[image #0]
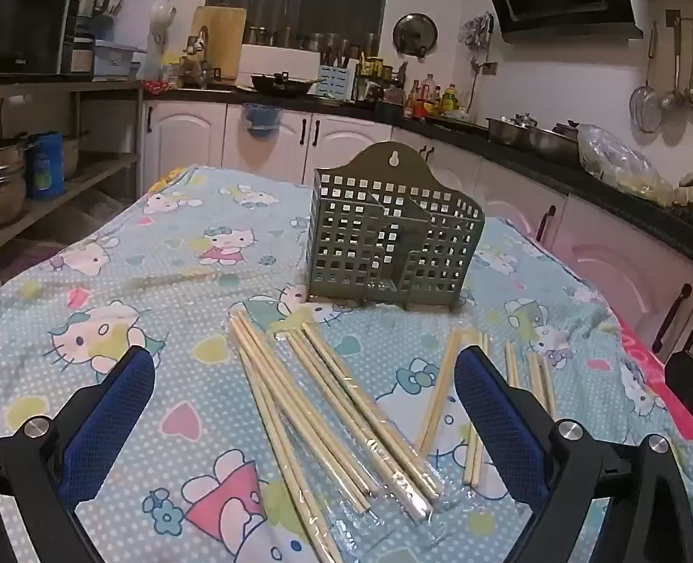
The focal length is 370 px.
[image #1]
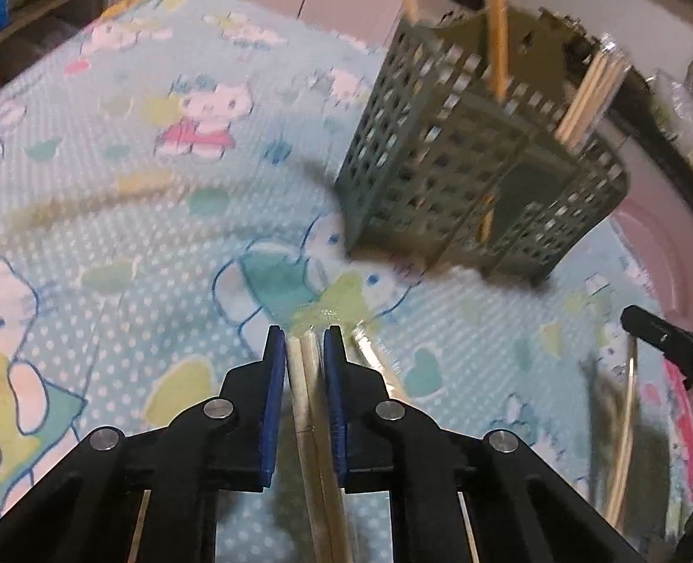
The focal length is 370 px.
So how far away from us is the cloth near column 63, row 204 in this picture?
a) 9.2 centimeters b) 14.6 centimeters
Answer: b
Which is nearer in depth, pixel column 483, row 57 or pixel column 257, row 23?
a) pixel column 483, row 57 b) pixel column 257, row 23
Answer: a
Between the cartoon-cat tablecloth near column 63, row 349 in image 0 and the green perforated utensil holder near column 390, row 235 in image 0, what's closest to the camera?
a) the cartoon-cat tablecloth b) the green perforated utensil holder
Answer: a
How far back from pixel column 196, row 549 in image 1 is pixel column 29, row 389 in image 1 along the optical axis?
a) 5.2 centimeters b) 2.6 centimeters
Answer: a
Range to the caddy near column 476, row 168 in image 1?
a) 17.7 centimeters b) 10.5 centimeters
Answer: a
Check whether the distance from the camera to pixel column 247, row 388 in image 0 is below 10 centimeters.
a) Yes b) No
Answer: b
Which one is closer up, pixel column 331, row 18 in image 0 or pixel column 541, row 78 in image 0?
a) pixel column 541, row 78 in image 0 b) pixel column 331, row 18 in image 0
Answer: a
